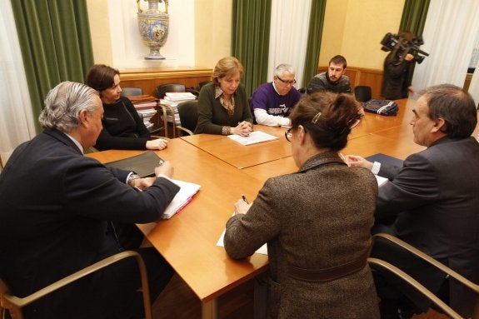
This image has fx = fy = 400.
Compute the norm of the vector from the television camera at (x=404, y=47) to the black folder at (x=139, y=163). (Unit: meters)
~3.60 meters.
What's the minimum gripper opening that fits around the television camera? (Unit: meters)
~0.29 meters.
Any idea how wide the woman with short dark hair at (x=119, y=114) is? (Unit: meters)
~0.35 meters.
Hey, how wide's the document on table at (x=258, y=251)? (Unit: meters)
~0.20 meters.
